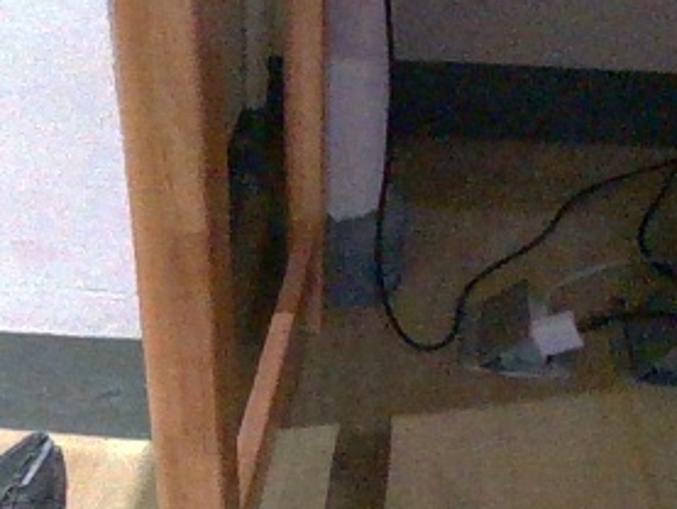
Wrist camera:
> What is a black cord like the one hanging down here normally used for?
It normally carries electrical power or signals to a device.
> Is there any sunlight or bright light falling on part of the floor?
Yes, there are brighter patches.
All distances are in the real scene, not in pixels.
> What is the distance between the spot at (472, 407) and the spot at (6, 162), measured point to point? Answer in a sentence.
The actual distance between the spot at (472, 407) and the spot at (6, 162) is close to 18.9 inches.
> What's the 3D distance the desk leg at pixel (169, 211) to the spot at (585, 463)? Answer in a sentence.
The desk leg at pixel (169, 211) and the spot at (585, 463) sit about 22.4 inches from each other.
> Please tell me the depth of the spot at (433, 395) as seen from the camera. Answer in a sentence.
Along the camera's viewing axis, the spot at (433, 395) is 37.7 inches out.
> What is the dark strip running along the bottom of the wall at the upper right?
A baseboard
> Work out how far the desk leg at pixel (169, 211) is from the camera's viewpoint. Answer in a sentence.
From where the picture was taken, the desk leg at pixel (169, 211) is about 16.9 inches away.
